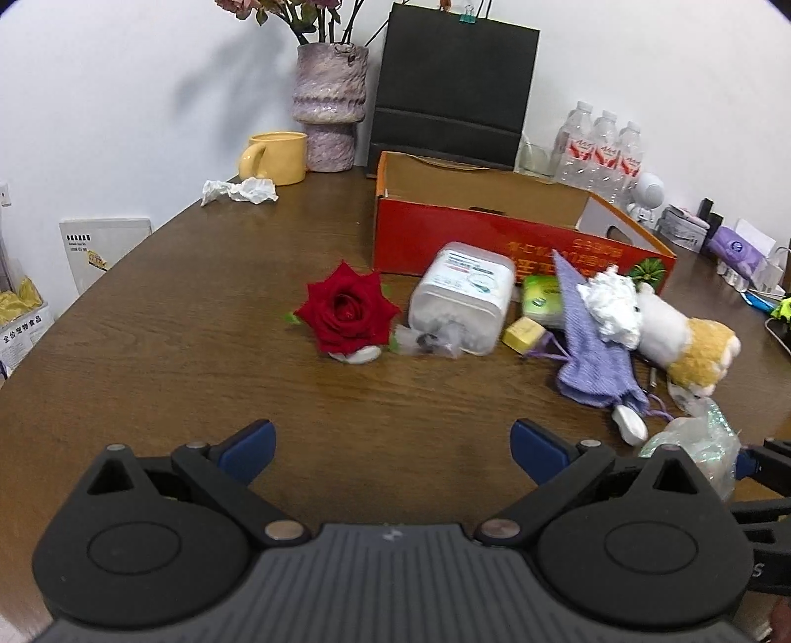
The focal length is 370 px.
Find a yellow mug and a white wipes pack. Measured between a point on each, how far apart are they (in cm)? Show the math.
Yellow mug: pixel (275, 158), depth ≈ 50.5 cm
White wipes pack: pixel (459, 296), depth ≈ 24.2 cm
Gap in the image plane ≈ 33.3 cm
Depth gap = 50.5 - 24.2 = 26.3 cm
Straight-line distance = √(gap in the image plane² + depth gap²) = √(33.3² + 26.3²) = 42.4 cm
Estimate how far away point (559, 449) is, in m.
0.101
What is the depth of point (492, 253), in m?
0.291
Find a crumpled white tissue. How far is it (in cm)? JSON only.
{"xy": [613, 304], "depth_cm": 24.7}
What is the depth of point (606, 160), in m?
0.606
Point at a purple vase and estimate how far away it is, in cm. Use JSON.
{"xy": [328, 103], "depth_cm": 53.1}
